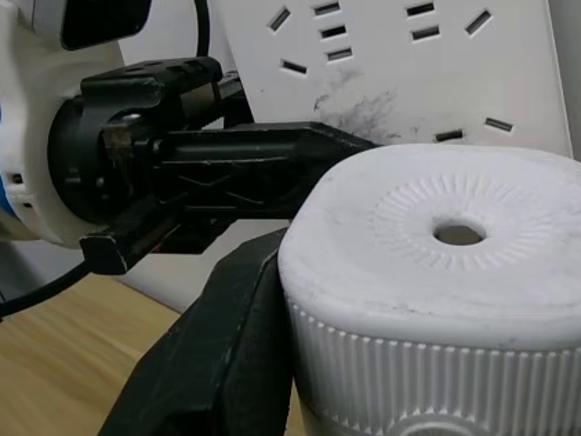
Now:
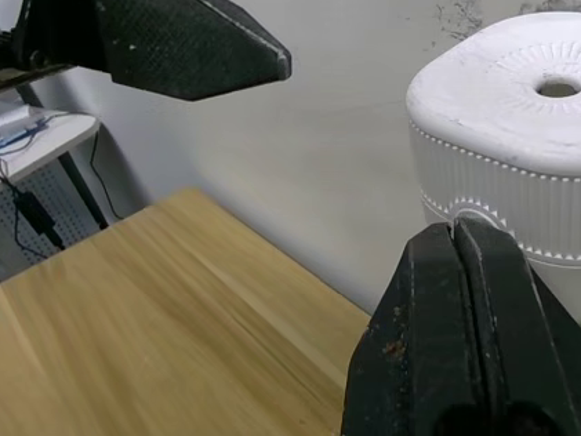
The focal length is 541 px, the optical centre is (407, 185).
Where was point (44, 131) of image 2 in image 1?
out of view
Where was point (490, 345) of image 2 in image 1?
on the gripper
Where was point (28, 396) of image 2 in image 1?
out of view
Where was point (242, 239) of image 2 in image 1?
[145, 312]
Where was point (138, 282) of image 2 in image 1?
[41, 371]
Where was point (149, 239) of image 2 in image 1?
[49, 327]
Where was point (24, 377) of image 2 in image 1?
out of view
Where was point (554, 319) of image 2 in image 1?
on the gripper
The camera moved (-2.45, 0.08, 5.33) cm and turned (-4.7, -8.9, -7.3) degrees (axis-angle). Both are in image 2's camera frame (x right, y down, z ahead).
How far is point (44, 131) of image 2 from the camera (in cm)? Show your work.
Same point in image 1: out of view, so can't triangulate
Estimated depth ≈ 85.9 cm
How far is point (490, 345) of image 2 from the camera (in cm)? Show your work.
Same point in image 1: it moves with the camera, so can't triangulate
Estimated depth ≈ 6.5 cm
